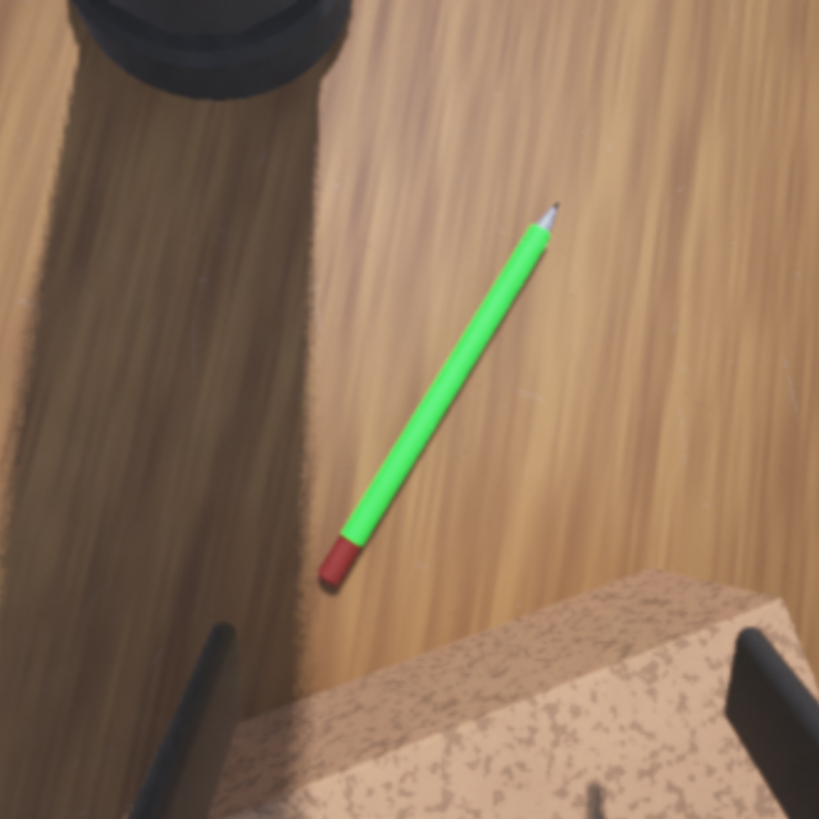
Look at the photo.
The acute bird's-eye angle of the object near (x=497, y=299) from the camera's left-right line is 59 deg.
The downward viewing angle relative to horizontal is 81 deg.
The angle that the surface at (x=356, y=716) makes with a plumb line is 0 deg.
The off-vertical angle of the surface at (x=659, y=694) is 90 deg.
